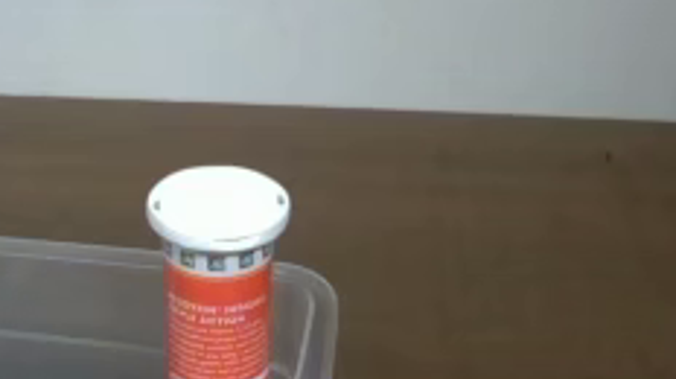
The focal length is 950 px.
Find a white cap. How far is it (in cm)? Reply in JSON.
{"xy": [217, 202], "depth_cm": 23.0}
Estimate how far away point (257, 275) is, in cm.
22.9
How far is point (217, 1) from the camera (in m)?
0.61
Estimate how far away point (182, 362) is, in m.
0.24
